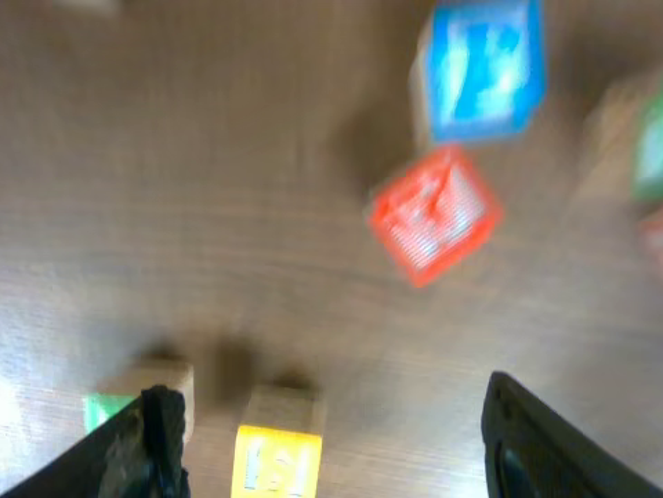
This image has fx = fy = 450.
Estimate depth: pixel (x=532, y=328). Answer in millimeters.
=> It's about 173 millimeters away.
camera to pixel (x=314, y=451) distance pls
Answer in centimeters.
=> Around 14.9 centimeters.
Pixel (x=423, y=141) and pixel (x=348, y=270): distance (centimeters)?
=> 5.5 centimeters or so.
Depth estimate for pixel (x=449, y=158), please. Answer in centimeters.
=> It's roughly 13.5 centimeters from the lens.
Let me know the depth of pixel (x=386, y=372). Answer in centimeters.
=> It's roughly 17.8 centimeters from the lens.
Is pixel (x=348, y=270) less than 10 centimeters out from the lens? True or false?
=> False.
